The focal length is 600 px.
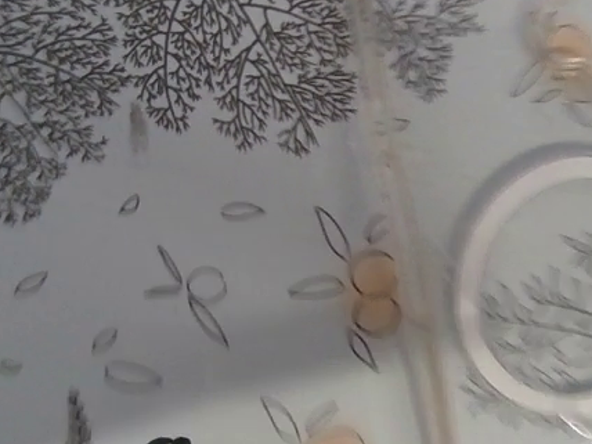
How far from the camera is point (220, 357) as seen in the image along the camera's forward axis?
0.11 m

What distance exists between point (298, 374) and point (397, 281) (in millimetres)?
26

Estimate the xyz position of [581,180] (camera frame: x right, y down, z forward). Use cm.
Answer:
(6.0, -0.9, 11.9)

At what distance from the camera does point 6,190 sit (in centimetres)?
11.0

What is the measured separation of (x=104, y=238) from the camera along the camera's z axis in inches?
4.38

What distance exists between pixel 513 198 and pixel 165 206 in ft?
0.22

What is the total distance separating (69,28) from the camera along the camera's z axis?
11.0cm

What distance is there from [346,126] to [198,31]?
0.03m

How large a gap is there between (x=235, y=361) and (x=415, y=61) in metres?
0.07

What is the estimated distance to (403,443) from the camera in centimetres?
11.7

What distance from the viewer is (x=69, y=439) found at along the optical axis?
0.11 metres

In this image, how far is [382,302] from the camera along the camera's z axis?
0.12 m

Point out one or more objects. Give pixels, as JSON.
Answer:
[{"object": "clear phone case", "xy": [576, 282]}]

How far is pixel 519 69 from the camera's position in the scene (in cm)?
11.7

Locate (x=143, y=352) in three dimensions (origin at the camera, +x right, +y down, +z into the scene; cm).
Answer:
(-2.7, 2.4, 11.2)
